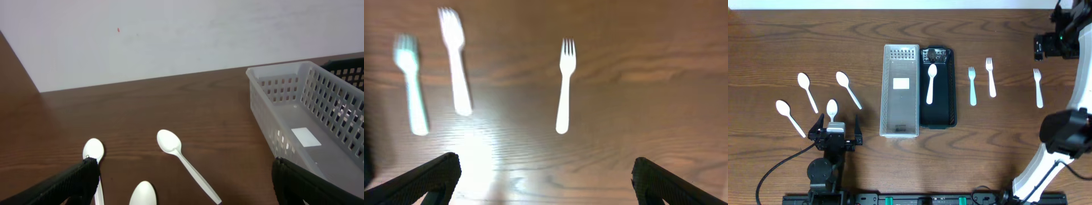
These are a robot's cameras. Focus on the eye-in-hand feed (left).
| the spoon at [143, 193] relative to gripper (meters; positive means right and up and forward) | (-0.05, -0.16, 0.10) |
